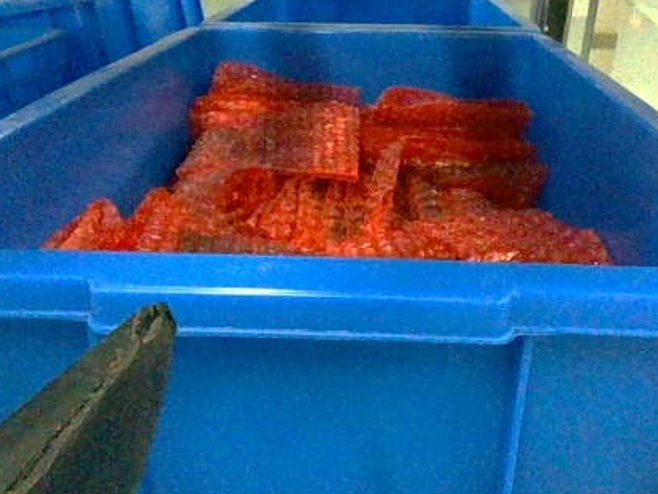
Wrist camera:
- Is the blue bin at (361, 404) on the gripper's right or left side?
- Left.
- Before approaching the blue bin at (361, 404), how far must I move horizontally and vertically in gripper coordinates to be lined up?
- 1.3 cm left, then 10.1 cm down.
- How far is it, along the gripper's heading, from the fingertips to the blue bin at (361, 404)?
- 7.3 cm.
